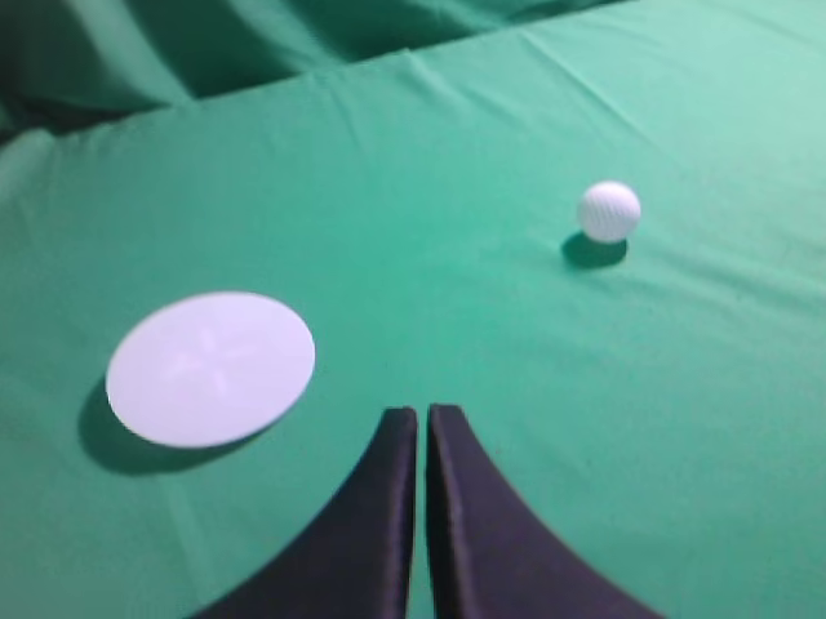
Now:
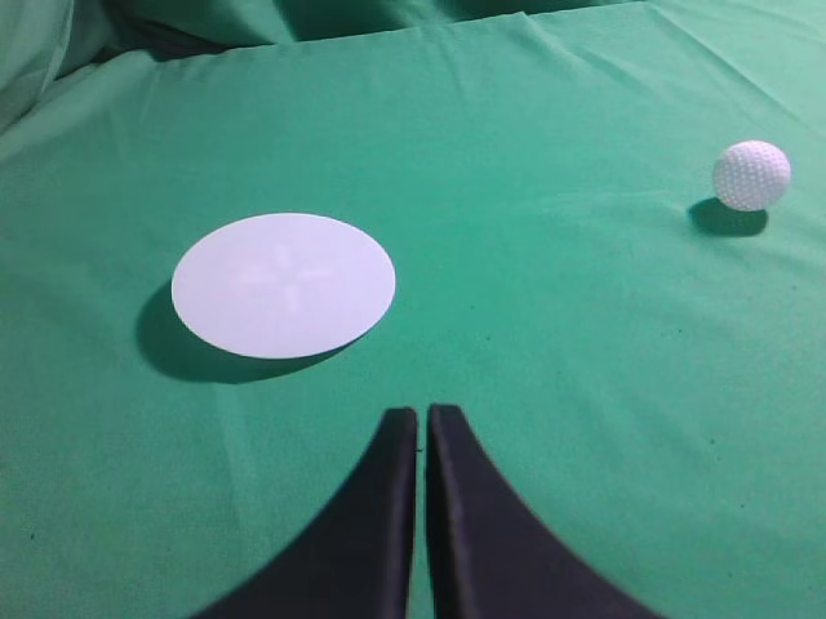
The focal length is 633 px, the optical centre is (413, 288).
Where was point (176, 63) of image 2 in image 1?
[75, 138]
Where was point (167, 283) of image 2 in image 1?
[101, 381]
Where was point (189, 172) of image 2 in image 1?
[106, 258]
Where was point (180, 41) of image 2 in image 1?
[77, 114]
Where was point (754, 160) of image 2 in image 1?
[606, 201]
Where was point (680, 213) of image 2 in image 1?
[554, 249]
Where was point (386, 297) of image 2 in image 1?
[307, 366]
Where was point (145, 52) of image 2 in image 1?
[42, 128]
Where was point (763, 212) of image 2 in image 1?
[623, 240]
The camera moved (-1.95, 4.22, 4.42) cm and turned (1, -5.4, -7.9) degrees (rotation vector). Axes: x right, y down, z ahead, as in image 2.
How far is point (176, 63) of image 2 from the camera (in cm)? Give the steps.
Same point in image 1: (75, 138)
Lens distortion: small
With the camera's turn undone = (75, 138) rotated by (-1, 5.4, 7.9) degrees = (171, 117)
Disparity in y = 117 - 63 = 54 px
Pixels from centre = 117 - 288 = -171 px
Depth = (focal length * move down - pixels from centre * move ahead) / disparity = (633 * 4.22 - (-171) * 4.42) / 54 = (2671.26 - (-755.82)) / 54 = 3427.08 / 54 = 63.5 cm
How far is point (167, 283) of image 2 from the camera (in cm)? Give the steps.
Same point in image 1: (101, 381)
Lens distortion: small
With the camera's turn undone = (101, 381) rotated by (-1, 5.4, 7.9) degrees = (161, 350)
Disparity in y = 350 - 283 = 67 px
Pixels from centre = 350 - 288 = 62 px
Depth = (focal length * move down - pixels from centre * move ahead) / disparity = (633 * 4.22 - 62 * 4.42) / 67 = (2671.26 - 274.04) / 67 = 2397.22 / 67 = 35.8 cm
